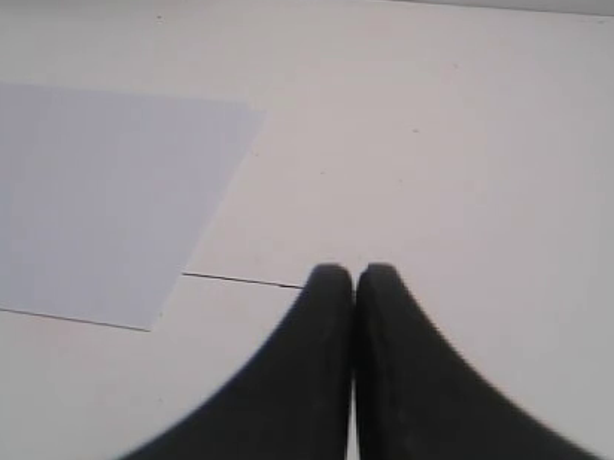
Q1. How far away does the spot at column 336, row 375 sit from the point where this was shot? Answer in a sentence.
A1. In this image, the depth of the spot at column 336, row 375 is roughly 0.08 metres.

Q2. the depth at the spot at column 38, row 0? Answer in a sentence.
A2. The spot at column 38, row 0 sits 0.66 metres from the camera.

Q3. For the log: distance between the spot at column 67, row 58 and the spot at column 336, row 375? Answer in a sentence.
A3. The distance from the spot at column 67, row 58 to the spot at column 336, row 375 is 0.55 metres.

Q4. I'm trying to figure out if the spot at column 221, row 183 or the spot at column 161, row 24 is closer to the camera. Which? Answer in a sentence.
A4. Checking the spot at column 221, row 183 against the spot at column 161, row 24, the one with less depth is the spot at column 221, row 183.

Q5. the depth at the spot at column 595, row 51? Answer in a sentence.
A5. As far as I can tell, the spot at column 595, row 51 is 0.59 metres from the camera.

